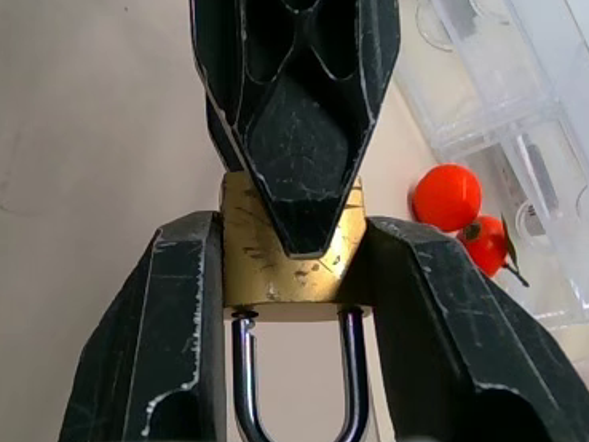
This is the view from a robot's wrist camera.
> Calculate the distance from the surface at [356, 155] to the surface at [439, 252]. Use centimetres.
1.8
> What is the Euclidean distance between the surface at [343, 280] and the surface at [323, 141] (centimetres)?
2.0
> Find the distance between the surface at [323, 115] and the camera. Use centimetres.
8.8
